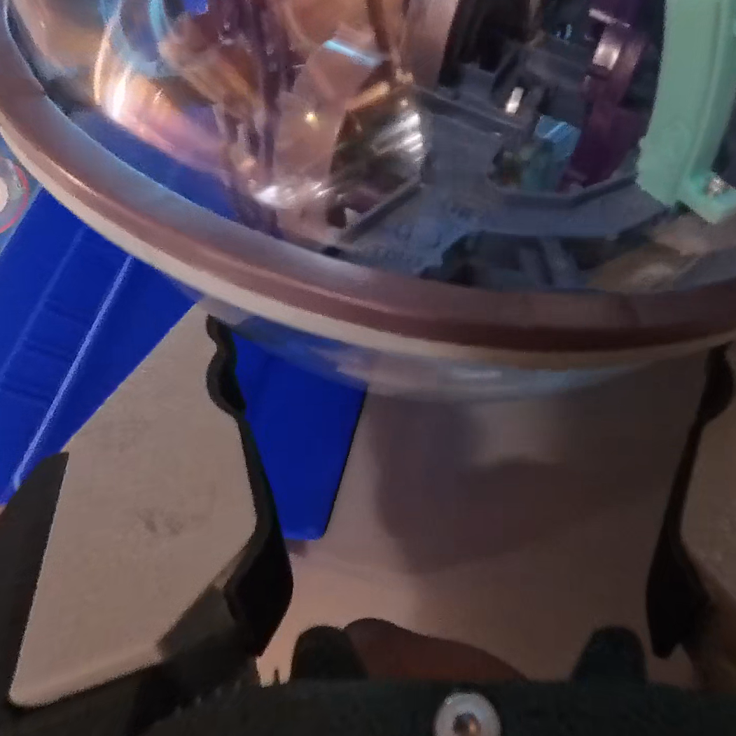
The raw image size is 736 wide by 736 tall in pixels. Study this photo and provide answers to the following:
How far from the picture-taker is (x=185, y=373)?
106 millimetres

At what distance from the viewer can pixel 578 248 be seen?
63 millimetres

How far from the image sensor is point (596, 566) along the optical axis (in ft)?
0.456

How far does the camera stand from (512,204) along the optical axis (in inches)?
2.49

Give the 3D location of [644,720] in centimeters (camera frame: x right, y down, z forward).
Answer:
(2.5, 3.1, 4.8)

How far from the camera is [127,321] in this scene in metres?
0.365

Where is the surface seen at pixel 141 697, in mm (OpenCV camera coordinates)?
(-21, 32, 64)

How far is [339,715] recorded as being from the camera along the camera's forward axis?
54 millimetres

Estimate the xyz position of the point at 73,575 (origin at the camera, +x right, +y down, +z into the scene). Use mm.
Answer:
(-33, 24, 76)

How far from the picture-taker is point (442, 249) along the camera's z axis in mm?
64

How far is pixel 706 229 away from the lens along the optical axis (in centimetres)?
6.4

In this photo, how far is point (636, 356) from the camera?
71mm
